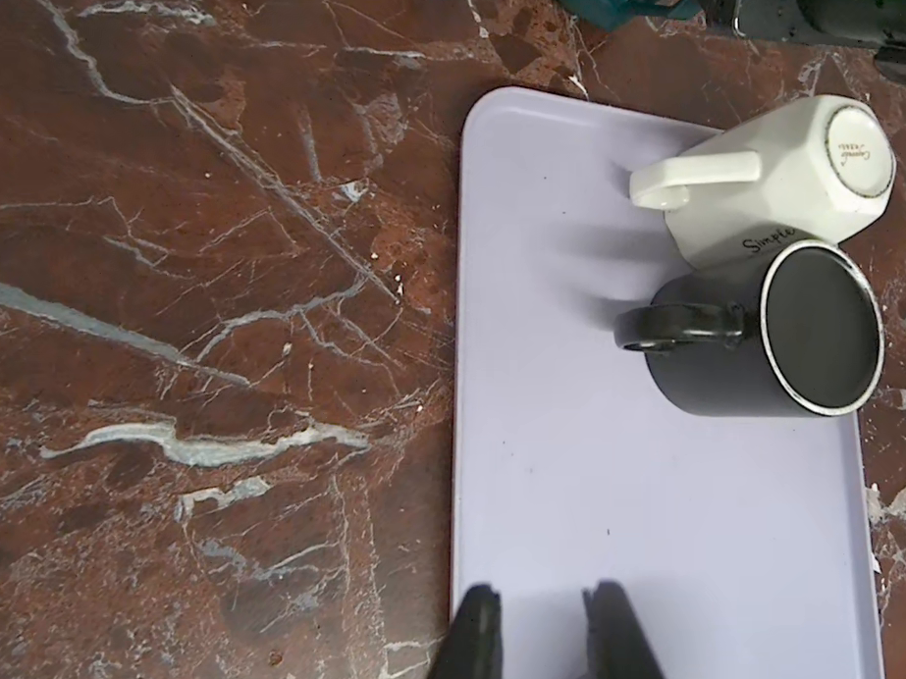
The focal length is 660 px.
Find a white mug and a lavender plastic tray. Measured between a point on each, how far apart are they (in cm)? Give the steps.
White mug: pixel (794, 172), depth ≈ 32.7 cm
Lavender plastic tray: pixel (604, 487), depth ≈ 35.8 cm
Offset in the image plane ≈ 18.1 cm
Depth offset = 35.8 − 32.7 = 3.1 cm
Straight-line distance = √(offset in the image plane² + depth offset²) = √(18.1² + 3.1²) = 18.4 cm
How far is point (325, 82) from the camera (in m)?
0.341
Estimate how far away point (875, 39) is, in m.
0.240
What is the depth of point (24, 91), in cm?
28.5
